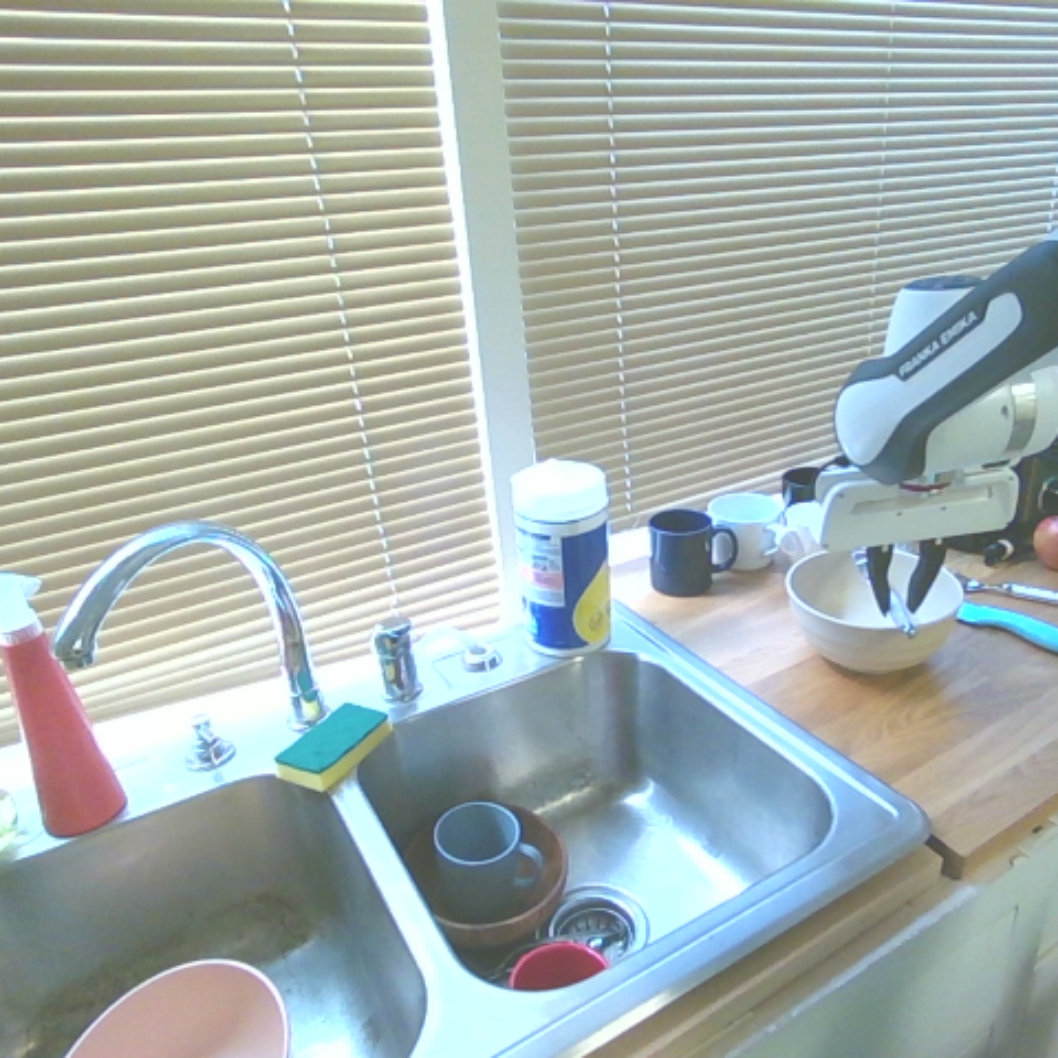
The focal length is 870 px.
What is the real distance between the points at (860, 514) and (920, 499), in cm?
5.9
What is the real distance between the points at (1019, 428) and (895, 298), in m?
0.160
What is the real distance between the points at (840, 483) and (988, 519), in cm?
16.1
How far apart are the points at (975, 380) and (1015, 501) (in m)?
0.329
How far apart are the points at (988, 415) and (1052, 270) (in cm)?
17.2
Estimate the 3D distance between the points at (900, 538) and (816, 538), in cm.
8.5
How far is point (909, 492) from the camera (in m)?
0.811
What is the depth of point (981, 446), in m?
0.663
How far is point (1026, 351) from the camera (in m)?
0.521
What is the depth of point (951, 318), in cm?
56.7
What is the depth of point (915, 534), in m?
0.847
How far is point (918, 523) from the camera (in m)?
0.841
